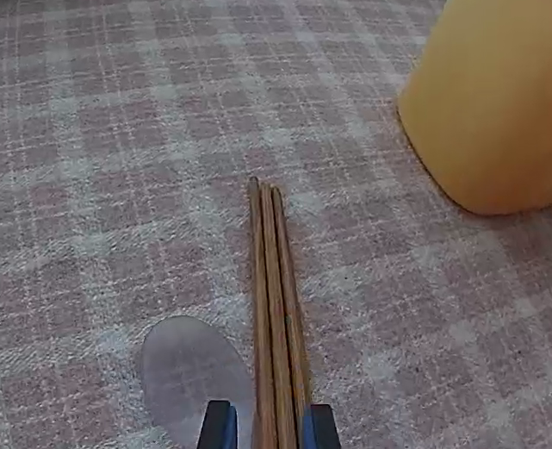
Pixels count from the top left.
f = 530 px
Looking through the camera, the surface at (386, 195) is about 25.7 centimetres away.
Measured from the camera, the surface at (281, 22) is 31.5 centimetres away.
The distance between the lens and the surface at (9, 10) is 26.3 centimetres.
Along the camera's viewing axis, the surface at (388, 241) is 24.1 centimetres out.
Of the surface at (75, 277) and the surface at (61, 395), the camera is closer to the surface at (61, 395).
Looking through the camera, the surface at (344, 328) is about 21.0 centimetres away.
